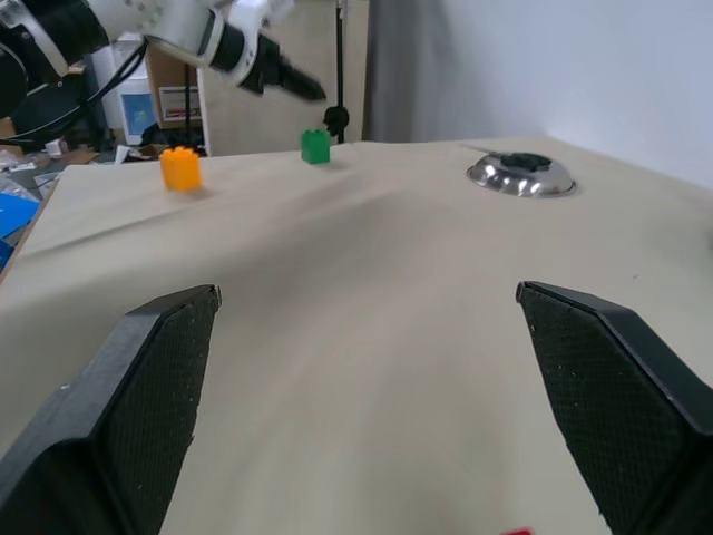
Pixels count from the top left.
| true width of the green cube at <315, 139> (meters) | 0.039 |
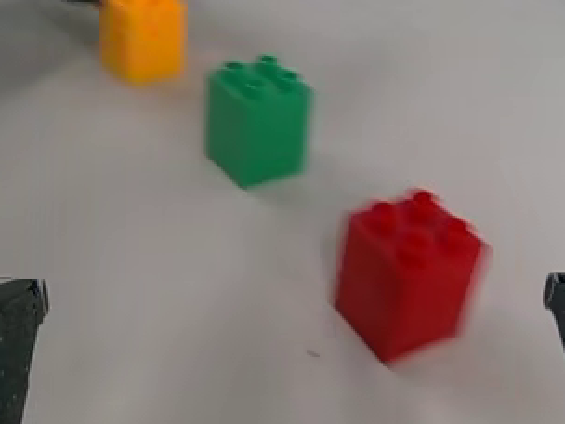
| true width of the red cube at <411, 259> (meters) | 0.041 |
